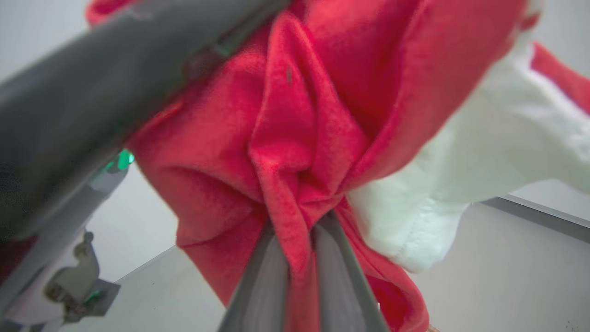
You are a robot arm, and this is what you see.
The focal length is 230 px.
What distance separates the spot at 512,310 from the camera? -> The depth is 46.0 centimeters.
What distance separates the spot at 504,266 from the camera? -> The depth is 53.7 centimeters.
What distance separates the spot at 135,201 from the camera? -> The depth is 55.1 centimeters.
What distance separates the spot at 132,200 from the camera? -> The depth is 54.5 centimeters.
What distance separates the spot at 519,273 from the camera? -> The depth is 51.7 centimeters.
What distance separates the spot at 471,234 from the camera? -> The depth is 62.8 centimeters.
